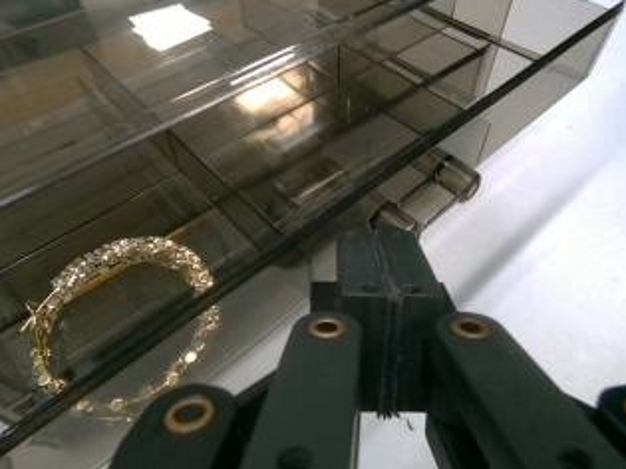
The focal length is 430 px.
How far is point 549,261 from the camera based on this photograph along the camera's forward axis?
0.203 meters

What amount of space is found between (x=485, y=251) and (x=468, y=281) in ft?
0.069

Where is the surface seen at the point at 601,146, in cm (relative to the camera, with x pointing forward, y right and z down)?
(25.2, 17.3, -5.3)

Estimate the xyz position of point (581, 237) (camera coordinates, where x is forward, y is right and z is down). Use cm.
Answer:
(21.1, 13.4, 0.2)

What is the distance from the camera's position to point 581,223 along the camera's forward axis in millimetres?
216

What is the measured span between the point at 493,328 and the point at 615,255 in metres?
0.177

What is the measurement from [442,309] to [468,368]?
18 millimetres

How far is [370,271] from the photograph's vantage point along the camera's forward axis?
8.8 cm

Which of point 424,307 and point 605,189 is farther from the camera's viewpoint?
point 605,189

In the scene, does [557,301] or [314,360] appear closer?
[314,360]

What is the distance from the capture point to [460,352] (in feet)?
0.213

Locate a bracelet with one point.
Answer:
[118, 295]

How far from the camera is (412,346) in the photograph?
0.258ft

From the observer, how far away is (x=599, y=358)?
0.173 m

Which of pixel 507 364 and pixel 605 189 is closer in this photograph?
pixel 507 364

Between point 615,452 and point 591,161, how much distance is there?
246mm

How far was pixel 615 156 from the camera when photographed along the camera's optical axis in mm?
247

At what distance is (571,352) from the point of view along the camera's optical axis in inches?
6.87

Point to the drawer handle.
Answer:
[432, 191]
